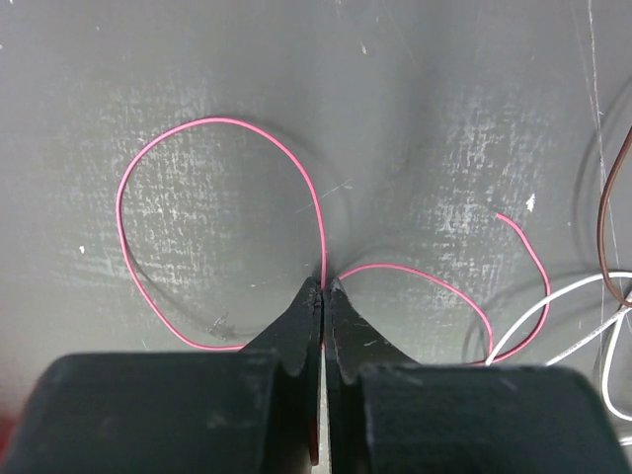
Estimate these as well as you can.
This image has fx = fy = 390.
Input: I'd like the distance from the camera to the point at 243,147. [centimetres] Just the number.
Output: 13.4
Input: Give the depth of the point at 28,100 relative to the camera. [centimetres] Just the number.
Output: 13.0
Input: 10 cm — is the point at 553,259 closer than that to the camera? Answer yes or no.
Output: no
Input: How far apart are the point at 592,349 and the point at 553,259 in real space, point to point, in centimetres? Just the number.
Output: 4.8
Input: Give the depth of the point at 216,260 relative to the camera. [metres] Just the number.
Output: 0.151
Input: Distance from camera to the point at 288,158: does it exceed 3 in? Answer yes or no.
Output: yes
